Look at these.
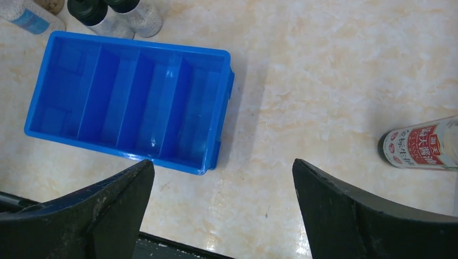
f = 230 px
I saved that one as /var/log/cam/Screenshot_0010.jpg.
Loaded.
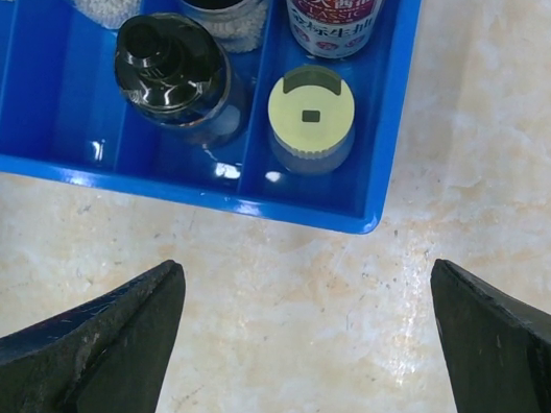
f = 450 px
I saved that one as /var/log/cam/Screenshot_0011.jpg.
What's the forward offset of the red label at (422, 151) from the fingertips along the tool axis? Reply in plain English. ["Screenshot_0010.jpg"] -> Something like 7.9 cm.
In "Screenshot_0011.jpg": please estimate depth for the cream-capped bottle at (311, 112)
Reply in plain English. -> Estimated at 24.3 cm.
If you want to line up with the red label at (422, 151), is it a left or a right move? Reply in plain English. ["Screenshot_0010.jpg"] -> Looks like right.
